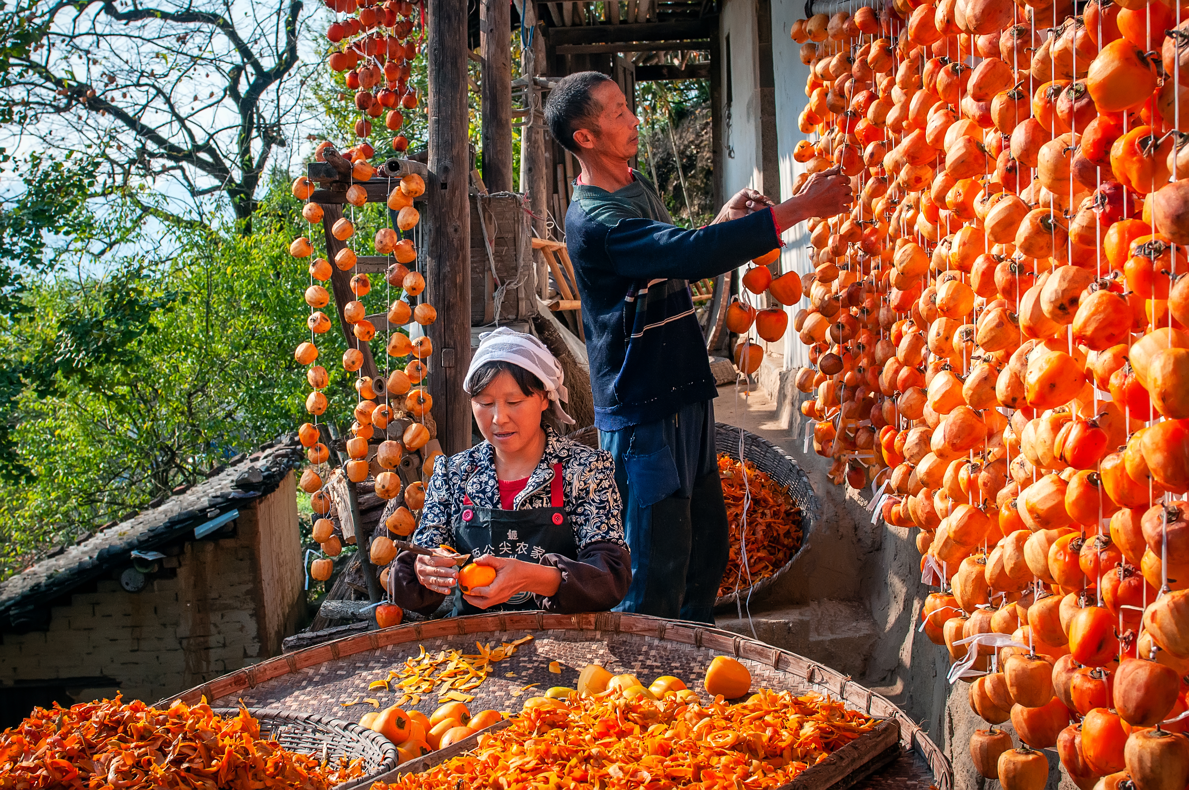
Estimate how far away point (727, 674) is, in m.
1.784
